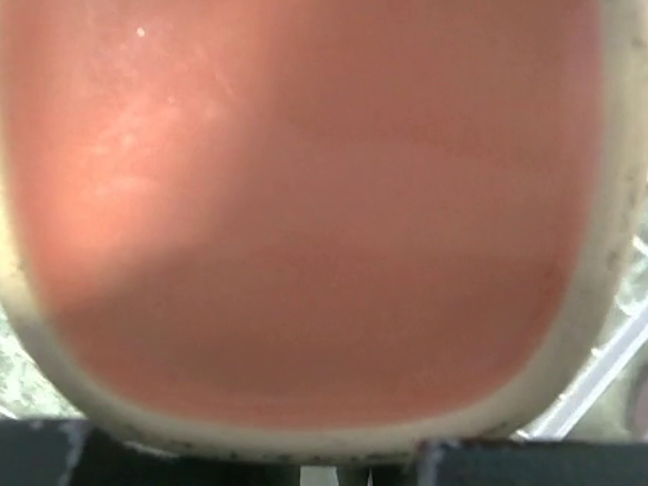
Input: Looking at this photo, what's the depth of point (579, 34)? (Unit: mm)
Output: around 56 millimeters
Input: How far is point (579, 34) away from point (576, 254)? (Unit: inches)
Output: around 0.8 inches
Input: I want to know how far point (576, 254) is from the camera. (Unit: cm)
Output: around 5.8 centimeters
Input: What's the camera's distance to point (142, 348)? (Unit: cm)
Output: around 6.2 centimeters
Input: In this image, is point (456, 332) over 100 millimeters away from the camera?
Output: no
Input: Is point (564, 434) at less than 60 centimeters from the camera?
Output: yes
